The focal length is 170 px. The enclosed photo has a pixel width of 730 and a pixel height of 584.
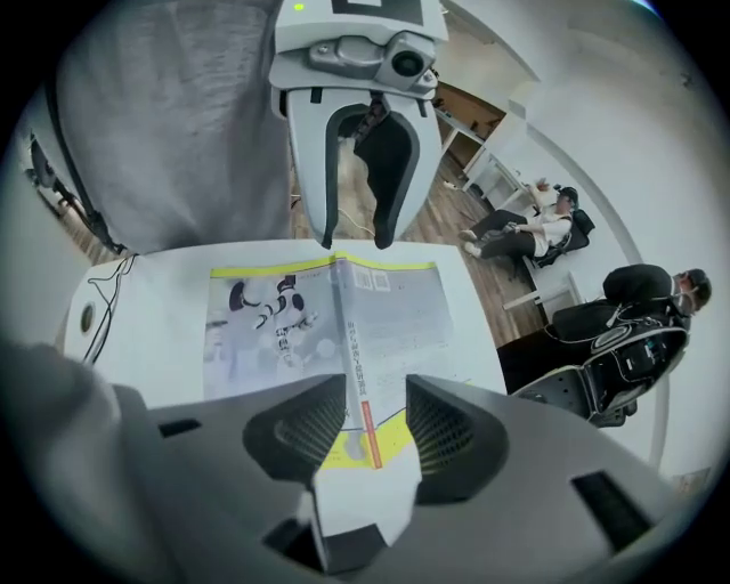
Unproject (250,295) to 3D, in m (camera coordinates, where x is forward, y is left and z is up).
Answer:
(0.205, 0.168, -0.006)

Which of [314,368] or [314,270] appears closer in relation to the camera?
[314,368]

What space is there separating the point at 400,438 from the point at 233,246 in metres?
0.38

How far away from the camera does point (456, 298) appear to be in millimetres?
324

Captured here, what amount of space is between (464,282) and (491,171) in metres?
3.11

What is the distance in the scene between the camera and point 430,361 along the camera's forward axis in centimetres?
25.3

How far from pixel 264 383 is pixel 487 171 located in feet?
11.49

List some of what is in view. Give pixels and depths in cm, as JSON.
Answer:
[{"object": "book", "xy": [285, 319], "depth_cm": 20.7}]

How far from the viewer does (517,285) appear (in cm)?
176.6

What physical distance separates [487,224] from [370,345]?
209.6 cm

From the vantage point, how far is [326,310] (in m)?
0.23

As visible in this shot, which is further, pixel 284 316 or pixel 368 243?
pixel 368 243

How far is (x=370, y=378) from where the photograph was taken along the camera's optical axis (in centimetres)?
21.5

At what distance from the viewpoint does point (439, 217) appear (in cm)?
175.9

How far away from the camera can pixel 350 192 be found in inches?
58.38

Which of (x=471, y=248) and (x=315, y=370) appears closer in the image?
(x=315, y=370)

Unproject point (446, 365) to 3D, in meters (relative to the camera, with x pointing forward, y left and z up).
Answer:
(0.258, -0.121, -0.122)

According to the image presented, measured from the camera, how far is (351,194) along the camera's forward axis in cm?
147.0
